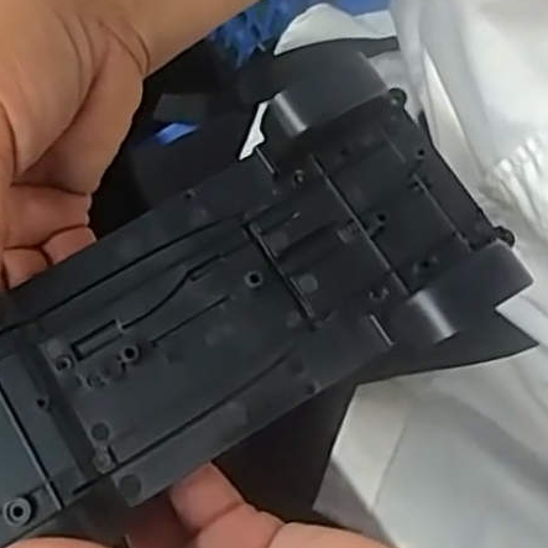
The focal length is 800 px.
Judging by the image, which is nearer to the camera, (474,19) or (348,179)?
(348,179)

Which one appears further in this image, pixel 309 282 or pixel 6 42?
pixel 309 282

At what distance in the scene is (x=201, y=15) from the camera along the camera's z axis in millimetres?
270

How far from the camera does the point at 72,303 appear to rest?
8.64 inches

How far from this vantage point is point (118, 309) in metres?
0.221

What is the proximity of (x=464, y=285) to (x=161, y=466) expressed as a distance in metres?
0.092

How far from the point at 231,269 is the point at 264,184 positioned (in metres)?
0.027

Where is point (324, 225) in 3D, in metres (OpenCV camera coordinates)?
(0.014, -0.014, 0.233)

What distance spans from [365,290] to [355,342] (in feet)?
0.050

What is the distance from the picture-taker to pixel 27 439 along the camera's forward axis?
0.205 m

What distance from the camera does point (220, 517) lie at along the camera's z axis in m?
0.223

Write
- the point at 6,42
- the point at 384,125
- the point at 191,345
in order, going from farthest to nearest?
the point at 384,125 > the point at 191,345 > the point at 6,42

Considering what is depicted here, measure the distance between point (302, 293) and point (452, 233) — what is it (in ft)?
0.155

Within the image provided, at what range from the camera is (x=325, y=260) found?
231mm

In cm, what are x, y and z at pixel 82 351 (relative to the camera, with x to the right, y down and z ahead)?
(-5.2, 2.1, 21.6)

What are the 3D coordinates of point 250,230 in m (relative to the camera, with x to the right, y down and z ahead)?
(-0.007, -0.012, 0.230)

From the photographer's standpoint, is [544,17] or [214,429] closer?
[214,429]

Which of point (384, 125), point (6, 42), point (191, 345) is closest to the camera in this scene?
point (6, 42)

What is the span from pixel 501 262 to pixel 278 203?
62 millimetres

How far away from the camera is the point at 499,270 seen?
0.708 ft

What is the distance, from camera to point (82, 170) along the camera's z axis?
25.5cm

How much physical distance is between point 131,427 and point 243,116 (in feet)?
1.068

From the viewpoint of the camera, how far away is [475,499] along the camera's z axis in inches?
16.07
